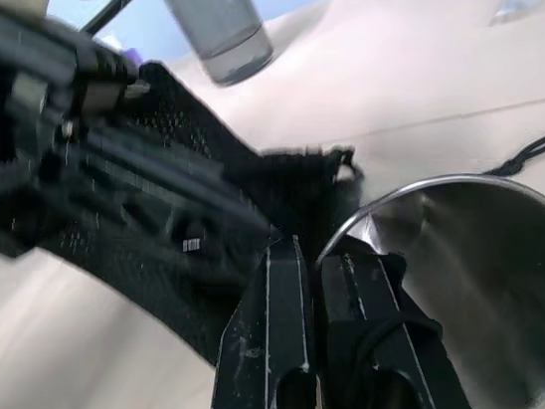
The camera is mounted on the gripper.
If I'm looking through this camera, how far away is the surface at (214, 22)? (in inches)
Its depth is about 16.2 in.

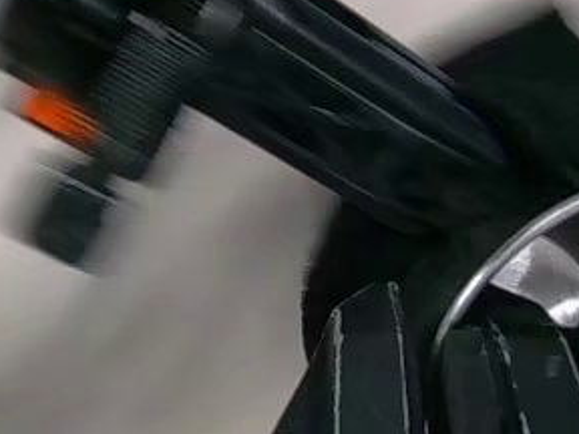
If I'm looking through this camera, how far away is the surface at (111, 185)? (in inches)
Its depth is about 5.1 in.

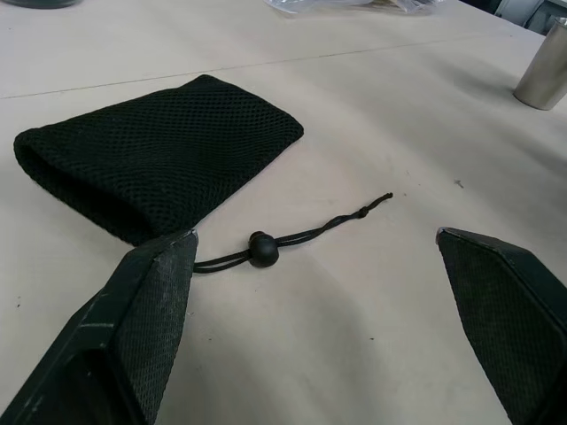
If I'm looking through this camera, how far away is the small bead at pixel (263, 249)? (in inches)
Its depth is about 6.4 in.

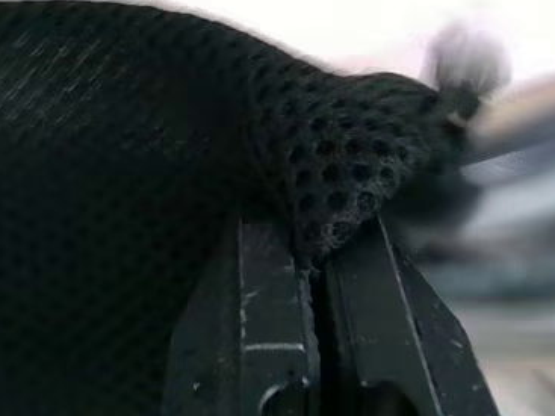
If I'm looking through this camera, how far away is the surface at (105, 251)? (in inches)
Its depth is about 4.3 in.

